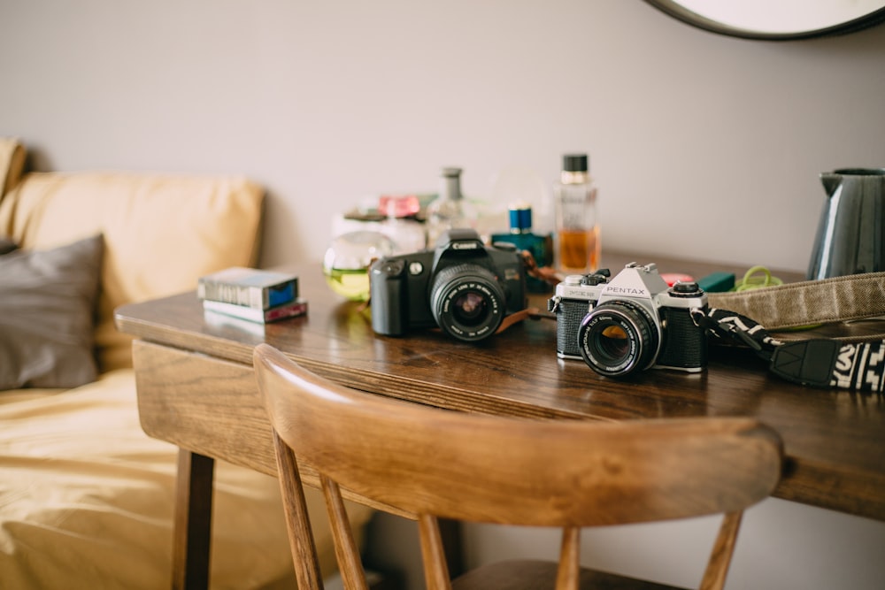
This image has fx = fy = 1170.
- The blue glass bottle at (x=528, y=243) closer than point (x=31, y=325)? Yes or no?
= Yes
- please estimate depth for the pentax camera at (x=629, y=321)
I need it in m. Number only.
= 0.93
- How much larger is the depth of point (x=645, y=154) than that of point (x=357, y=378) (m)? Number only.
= 0.34
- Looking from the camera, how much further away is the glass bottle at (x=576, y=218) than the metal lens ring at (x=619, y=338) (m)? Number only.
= 0.28
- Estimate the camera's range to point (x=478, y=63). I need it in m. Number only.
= 1.45
